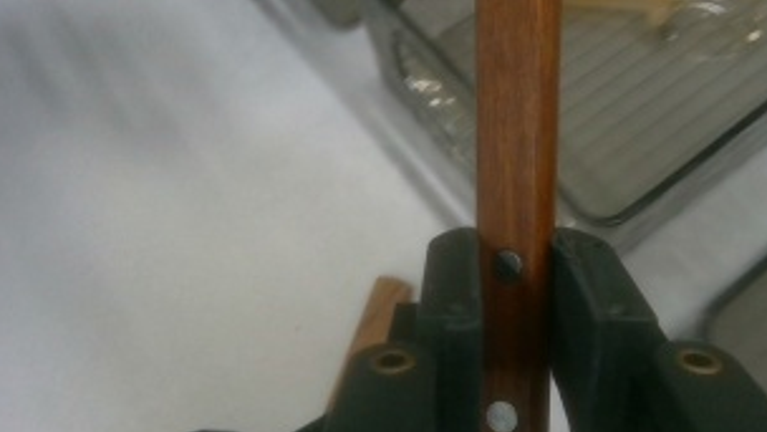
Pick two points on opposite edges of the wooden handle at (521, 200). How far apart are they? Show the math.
Actual size ≈ 1.2 cm
Edges: (478, 200), (553, 200)
Apparent size = 553 - 478 = 75 px
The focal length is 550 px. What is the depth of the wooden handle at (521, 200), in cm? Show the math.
Depth = focal length × actual size / apparent size = 550 × 1.2 / 75 = 8.8 cm
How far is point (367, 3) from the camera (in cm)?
21.7
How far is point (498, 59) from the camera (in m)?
0.084
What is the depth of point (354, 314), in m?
0.236
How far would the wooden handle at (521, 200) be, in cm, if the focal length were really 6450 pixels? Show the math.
Depth = focal length × actual size / apparent size = 6450 × 1.2 / 75 = 103.2 cm
